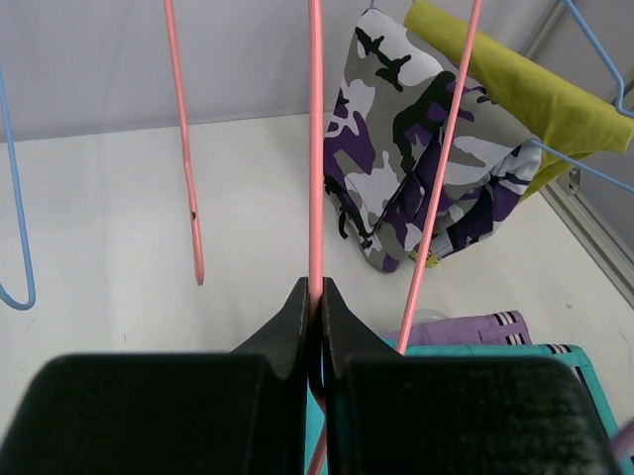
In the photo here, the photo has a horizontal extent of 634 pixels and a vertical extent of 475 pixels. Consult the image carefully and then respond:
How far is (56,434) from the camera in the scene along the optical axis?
3.0 cm

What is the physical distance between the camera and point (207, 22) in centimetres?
57.8

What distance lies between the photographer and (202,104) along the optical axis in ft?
2.281

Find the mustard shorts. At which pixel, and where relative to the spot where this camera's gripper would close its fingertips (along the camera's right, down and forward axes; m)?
(516, 94), offset (0.214, -0.176, 0.265)

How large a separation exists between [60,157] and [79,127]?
2.55 inches

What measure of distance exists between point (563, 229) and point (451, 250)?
0.343 meters

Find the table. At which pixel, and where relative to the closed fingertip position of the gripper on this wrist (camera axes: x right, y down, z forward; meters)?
(98, 219), offset (-0.332, -0.050, 0.429)

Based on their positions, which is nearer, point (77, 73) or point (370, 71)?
point (370, 71)

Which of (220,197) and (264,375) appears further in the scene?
(220,197)

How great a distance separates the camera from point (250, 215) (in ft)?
2.035

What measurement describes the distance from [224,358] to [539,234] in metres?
0.771

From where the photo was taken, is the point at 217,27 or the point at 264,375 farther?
the point at 217,27

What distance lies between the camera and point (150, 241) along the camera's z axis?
56.9cm

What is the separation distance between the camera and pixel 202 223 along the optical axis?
600 mm

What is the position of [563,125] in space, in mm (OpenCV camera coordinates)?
(245, -117, 387)

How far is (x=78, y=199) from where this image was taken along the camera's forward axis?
23.31 inches

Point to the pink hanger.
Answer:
(315, 148)

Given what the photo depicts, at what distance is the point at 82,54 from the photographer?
1.843 ft

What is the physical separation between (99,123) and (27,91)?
10.5 centimetres

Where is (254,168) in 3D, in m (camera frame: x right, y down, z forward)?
(-0.115, -0.125, 0.674)

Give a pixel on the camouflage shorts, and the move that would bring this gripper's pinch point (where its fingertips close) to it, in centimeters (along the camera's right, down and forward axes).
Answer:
(416, 168), offset (11.7, -10.4, 31.4)
